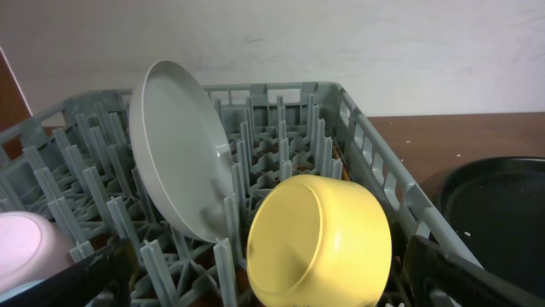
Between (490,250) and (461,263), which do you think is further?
(490,250)

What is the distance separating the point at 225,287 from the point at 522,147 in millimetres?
560

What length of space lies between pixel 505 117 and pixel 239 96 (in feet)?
1.899

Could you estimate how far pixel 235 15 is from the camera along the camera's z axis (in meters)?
0.526

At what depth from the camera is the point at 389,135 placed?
540mm

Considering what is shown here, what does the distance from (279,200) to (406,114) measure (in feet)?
1.707

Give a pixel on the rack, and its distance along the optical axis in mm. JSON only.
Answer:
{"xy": [374, 162], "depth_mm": 317}

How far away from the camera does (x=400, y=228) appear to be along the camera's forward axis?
25.4 centimetres

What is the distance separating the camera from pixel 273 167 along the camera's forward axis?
43.1 cm

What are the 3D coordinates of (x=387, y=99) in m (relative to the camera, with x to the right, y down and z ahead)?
(0.252, -0.120, 0.607)

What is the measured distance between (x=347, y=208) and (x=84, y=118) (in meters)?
0.453

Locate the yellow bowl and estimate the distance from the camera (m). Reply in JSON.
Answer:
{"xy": [319, 243], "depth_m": 0.170}

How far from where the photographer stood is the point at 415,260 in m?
0.090

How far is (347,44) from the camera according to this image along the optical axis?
1.811 ft

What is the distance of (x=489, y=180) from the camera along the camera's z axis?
398 millimetres

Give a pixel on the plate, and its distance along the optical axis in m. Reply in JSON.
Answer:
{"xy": [174, 153], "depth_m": 0.283}

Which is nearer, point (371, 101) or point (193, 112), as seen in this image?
point (193, 112)

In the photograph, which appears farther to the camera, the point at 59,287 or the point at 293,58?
the point at 293,58

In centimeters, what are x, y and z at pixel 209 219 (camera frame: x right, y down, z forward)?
(-7.1, 7.2, 30.5)

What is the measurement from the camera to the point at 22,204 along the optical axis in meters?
0.358
